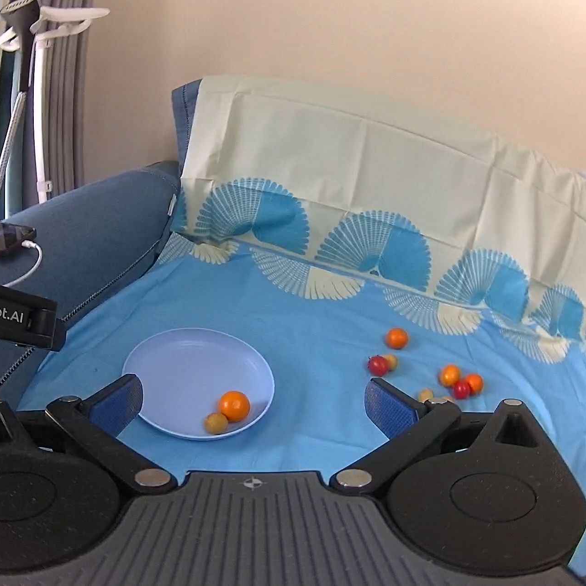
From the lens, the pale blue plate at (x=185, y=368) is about 17.8 in away.
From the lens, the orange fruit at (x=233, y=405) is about 14.9 in away.
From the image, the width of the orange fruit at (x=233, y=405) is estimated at 1.5 in.
